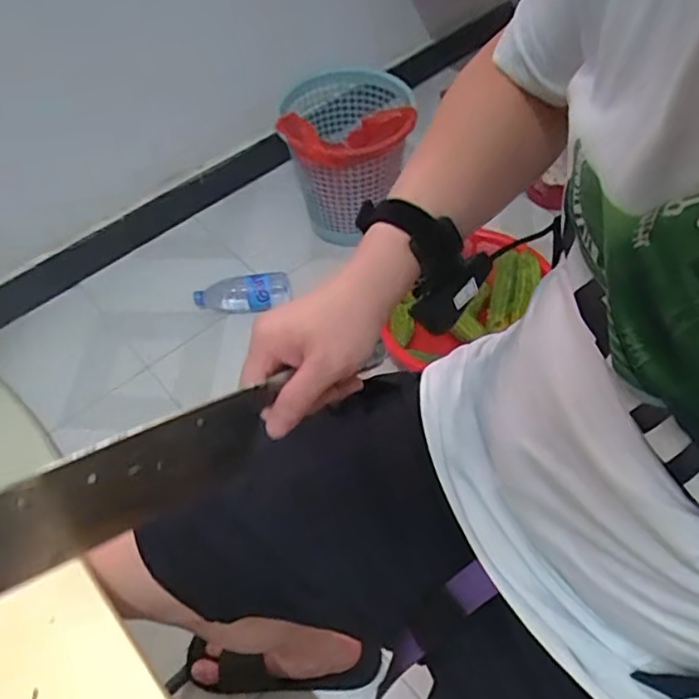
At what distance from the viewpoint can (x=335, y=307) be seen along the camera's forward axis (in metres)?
0.406

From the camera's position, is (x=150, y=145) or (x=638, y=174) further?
(x=150, y=145)

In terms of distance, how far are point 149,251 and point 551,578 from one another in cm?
114.7

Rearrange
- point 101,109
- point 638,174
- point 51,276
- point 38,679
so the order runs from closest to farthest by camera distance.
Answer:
point 638,174, point 38,679, point 101,109, point 51,276

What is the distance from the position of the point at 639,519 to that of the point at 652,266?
5.58 inches

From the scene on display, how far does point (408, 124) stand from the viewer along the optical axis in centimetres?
110.7

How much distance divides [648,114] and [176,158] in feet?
3.612

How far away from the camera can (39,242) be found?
1236mm

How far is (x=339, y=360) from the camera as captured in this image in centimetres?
39.3

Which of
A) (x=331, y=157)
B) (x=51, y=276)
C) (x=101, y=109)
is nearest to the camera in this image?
(x=101, y=109)

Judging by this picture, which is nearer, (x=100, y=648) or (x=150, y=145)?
(x=100, y=648)

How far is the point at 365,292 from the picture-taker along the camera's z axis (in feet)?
1.357

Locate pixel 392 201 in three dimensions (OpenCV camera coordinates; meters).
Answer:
(0.029, -0.102, 0.429)

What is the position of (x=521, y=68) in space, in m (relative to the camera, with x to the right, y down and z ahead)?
(0.110, -0.180, 0.399)

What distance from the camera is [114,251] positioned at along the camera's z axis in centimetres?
127.9

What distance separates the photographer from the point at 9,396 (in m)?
1.096

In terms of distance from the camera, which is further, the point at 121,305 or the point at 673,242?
the point at 121,305

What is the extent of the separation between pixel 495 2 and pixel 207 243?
2.982ft

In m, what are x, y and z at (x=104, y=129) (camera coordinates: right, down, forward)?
(-0.400, -0.360, 1.016)

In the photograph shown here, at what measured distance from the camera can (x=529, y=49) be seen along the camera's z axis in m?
0.379

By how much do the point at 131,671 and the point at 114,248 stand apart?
3.226ft

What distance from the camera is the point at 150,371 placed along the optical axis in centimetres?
117.6

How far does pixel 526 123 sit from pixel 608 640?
1.117 ft
